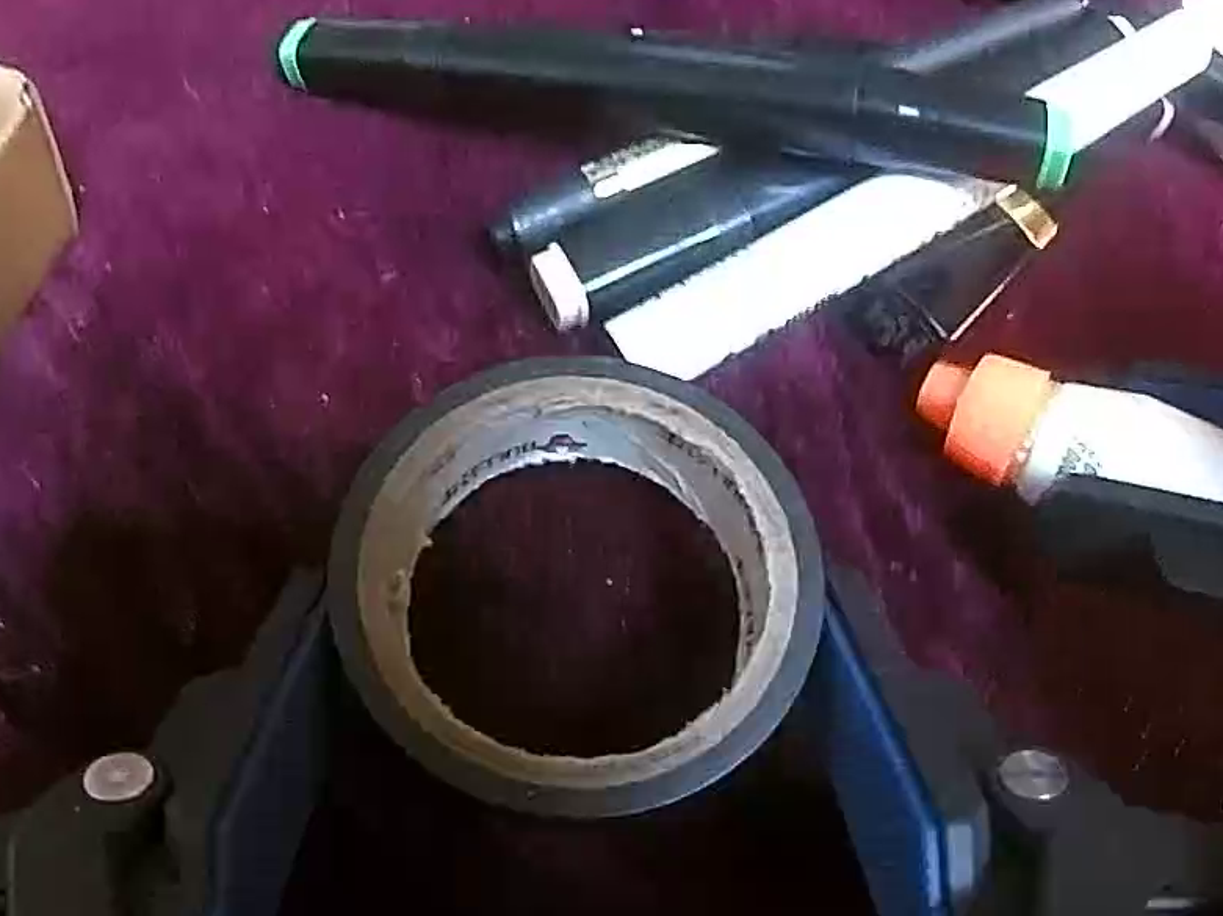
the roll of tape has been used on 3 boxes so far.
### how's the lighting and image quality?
uneven light, bright glare up top, dark below, a bit grainy

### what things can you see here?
there's a roll of tape between gripper fingers, several dark markers, a white bottle with an orange cap and part of a brown cardboard-like object on a purple surface.

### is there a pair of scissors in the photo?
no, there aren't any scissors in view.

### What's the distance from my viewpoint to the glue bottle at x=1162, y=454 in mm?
127

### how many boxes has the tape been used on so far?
the tape has been used on 3 boxes so far.

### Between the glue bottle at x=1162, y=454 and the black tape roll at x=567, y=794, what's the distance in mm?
101

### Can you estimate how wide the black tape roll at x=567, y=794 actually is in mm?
58

